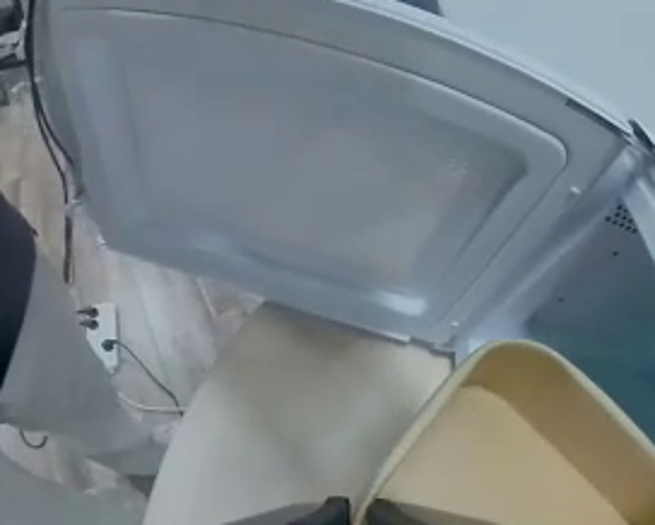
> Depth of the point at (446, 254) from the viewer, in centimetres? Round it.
26 cm.
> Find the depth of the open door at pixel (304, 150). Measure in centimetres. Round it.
22 cm.
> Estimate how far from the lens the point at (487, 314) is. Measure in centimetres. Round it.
28 cm.
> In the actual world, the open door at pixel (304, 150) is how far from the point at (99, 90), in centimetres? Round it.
14 cm.
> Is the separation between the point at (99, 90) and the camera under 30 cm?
Yes.
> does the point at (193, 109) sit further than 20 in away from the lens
No.
